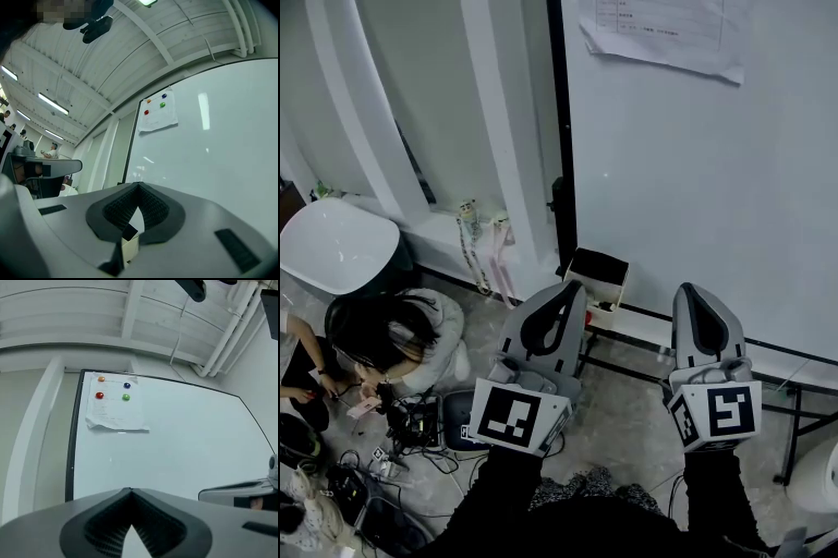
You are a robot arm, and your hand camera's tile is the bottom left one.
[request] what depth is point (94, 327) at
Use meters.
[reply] 1.284
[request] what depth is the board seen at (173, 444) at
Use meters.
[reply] 0.414
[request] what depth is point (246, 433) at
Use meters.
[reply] 0.621
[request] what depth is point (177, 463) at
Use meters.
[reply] 0.371
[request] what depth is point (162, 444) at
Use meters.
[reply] 0.401
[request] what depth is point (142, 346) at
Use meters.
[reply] 1.432
